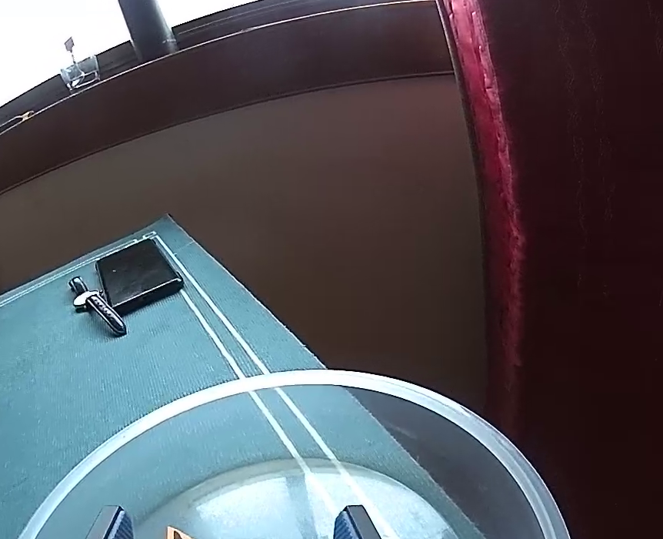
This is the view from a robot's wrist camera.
I wonder if point (x=183, y=337) is further away from the camera than point (x=28, y=35). (yes/no) no
I'm trying to tell which is farther from the camera, point (x=223, y=154) or point (x=172, y=463). point (x=223, y=154)
So how far away from us is point (x=189, y=81) in this picture? Roughly is fine. roughly 660 mm
I'd like the distance from the camera to point (x=533, y=424). Roughly is fine. roughly 499 mm
Is point (x=600, y=201) out past 200 mm from the camera? (yes/no) yes
What's the as-the-crow-flies distance from point (x=223, y=154) to point (x=600, y=201)? Roughly is fine. roughly 527 mm
